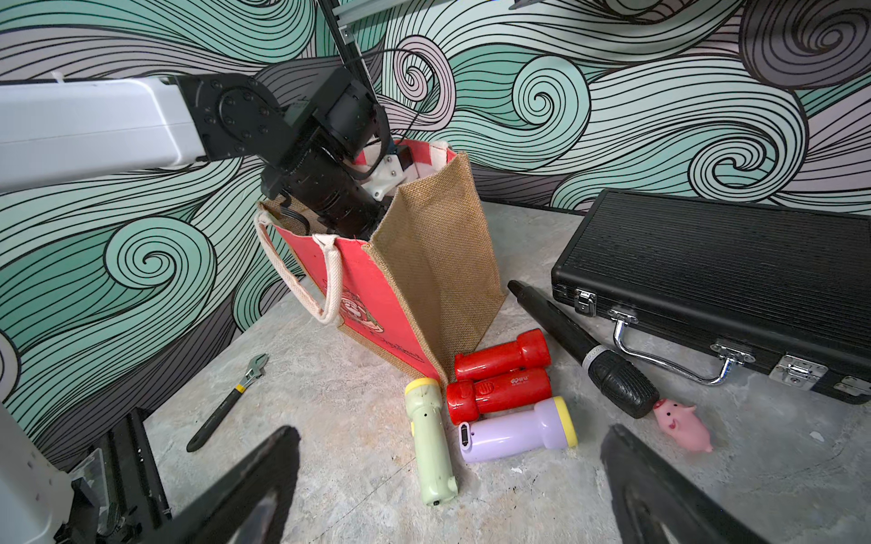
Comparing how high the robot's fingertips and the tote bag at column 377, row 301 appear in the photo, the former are lower.
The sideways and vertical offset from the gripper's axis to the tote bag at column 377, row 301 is 7.4 cm left and 9.1 cm down.
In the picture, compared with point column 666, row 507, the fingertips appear higher.
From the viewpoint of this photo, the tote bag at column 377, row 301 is 33.5 cm away.
